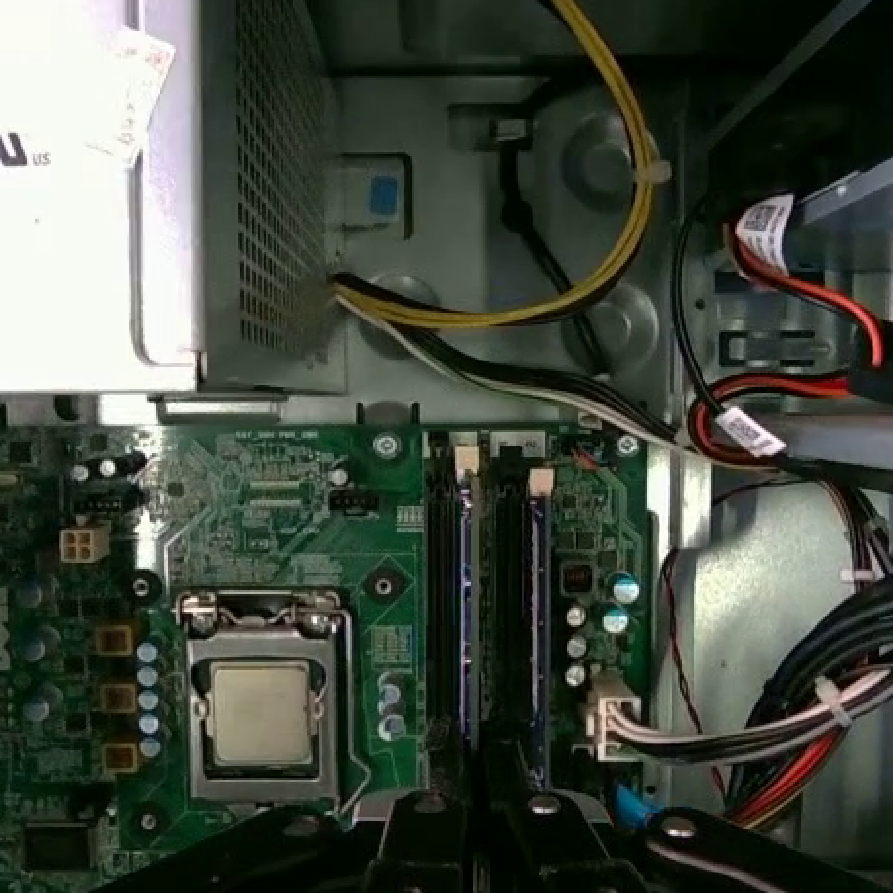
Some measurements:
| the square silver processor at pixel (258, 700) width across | 3.1 cm. |
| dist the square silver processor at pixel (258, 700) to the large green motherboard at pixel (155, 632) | 3.9 cm. |
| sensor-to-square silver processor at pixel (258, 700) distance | 23.4 cm. |
